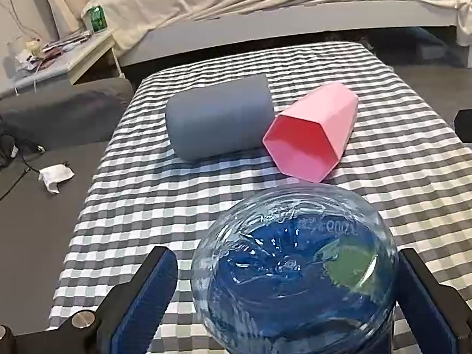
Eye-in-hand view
The matte grey cylindrical cup at (209,121) — real length in centimeters? Just the number. Answer: 10.1
Depth to the matte grey cylindrical cup at (209,121), please. (Unit: centimeters) Just the number. Answer: 29.9
Check whether the width of the pink cup at (306,141) is under 3 cm. Answer: no
Does the matte grey cylindrical cup at (209,121) fit in 10 cm of space side to side? Answer: yes
distance camera the pink cup at (306,141)
(Unit: centimeters) Just the number. Answer: 27.3
